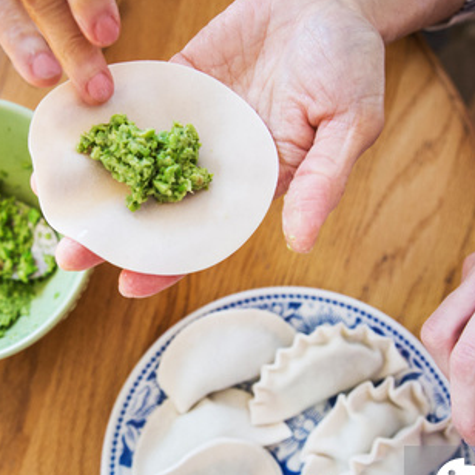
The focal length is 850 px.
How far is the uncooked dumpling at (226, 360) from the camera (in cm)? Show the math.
Edge pixels: (158, 381), (286, 321)
Actual size ~ 7.3 cm
Size in pixels = sqrt((286 - 158)**2 + (381 - 321)**2) = 141 px
Distance from the camera = focal length * actual size / size in pixels = 850 * 7.3 / 141 = 44.0 cm
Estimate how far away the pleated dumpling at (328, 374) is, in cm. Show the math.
Edge pixels: (249, 404), (394, 343)
Actual size ~ 8.0 cm
Size in pixels = sqrt((394 - 249)**2 + (404 - 343)**2) = 157 px
Distance from the camera = focal length * actual size / size in pixels = 850 * 8.0 / 157 = 43.3 cm
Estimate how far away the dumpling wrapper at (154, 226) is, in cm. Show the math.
Edge pixels: (32, 168), (278, 168)
Actual size ~ 11.7 cm
Size in pixels = 278 - 32 = 246 px
Distance from the camera = focal length * actual size / size in pixels = 850 * 11.7 / 246 = 40.4 cm
